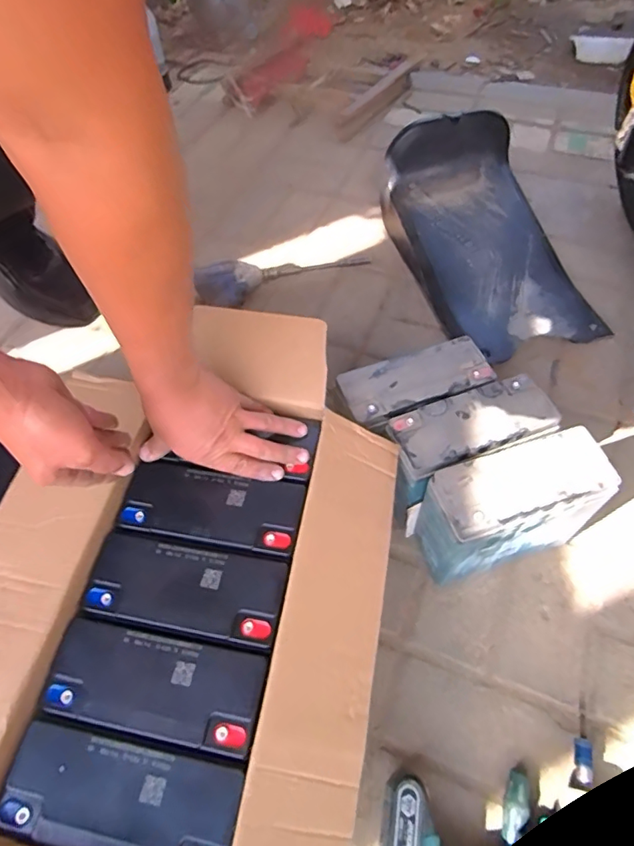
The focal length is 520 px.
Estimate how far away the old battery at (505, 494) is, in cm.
58.7
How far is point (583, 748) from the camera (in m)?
0.510
